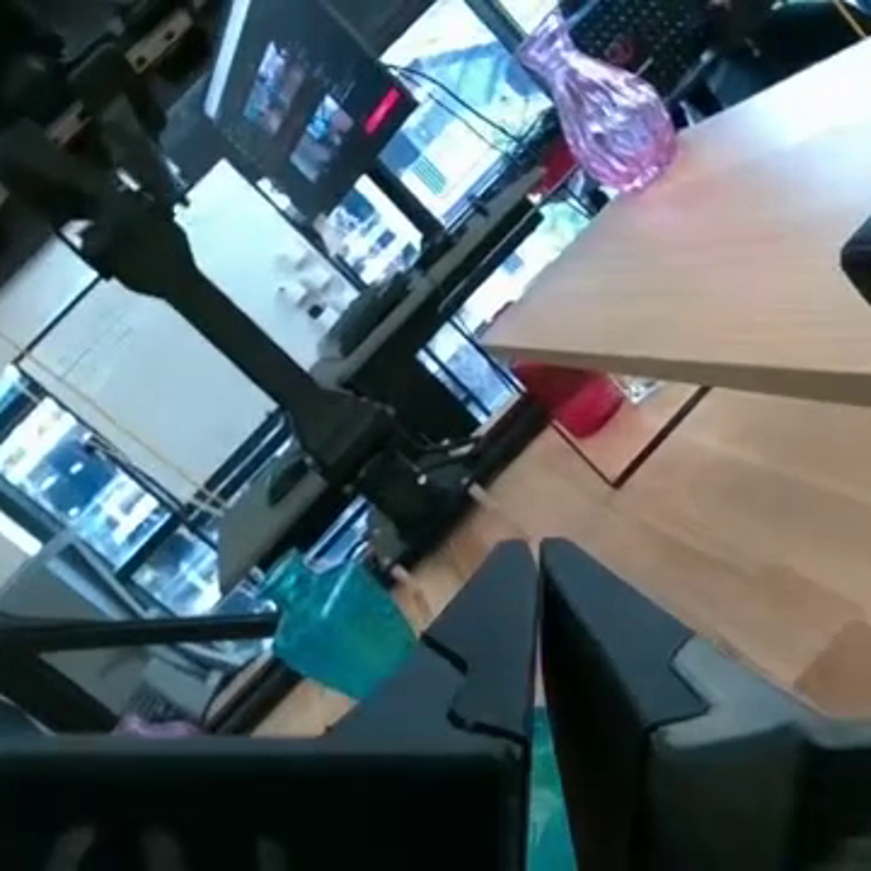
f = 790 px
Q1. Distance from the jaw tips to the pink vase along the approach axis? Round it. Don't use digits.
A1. Sixteen inches

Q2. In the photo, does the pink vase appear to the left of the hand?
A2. Nope

